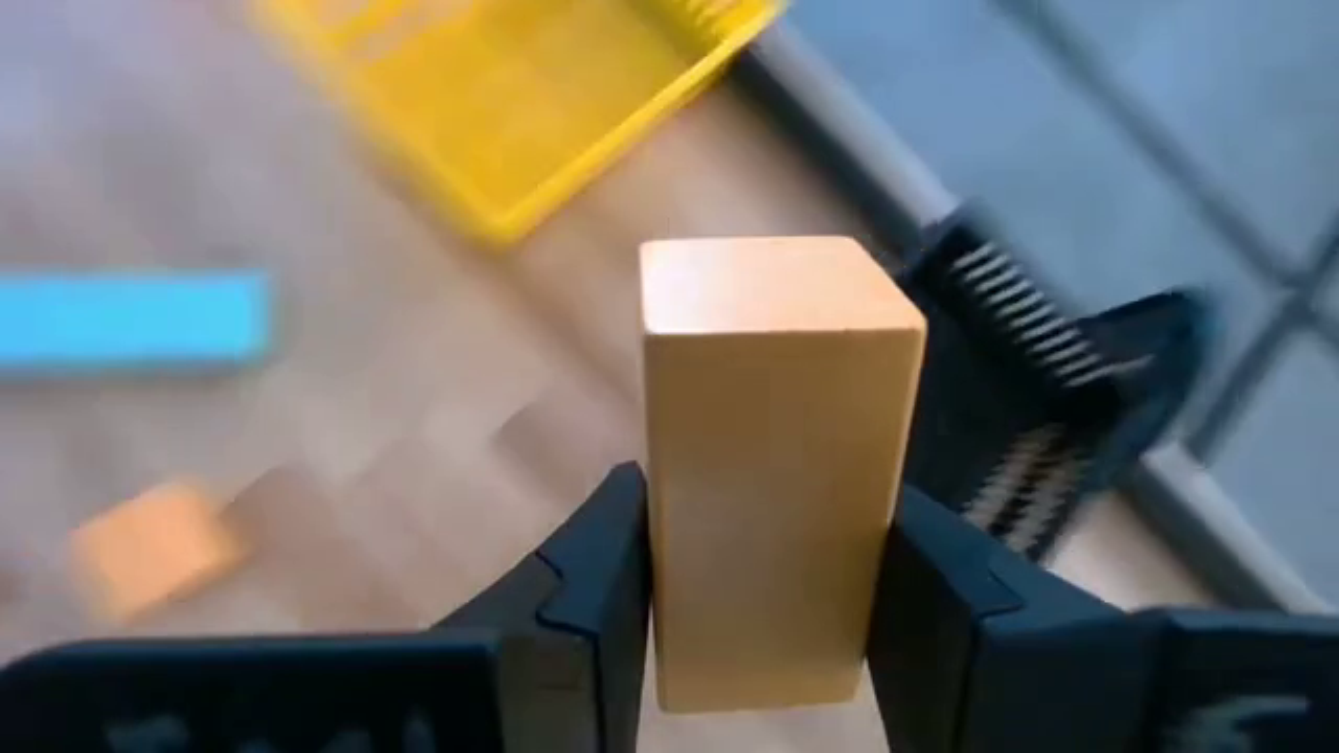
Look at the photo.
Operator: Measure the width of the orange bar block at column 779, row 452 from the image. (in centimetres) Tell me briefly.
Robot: Best guess: 3.0 cm.
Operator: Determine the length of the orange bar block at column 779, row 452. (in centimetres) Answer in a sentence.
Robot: My estimate is 6.7 cm.
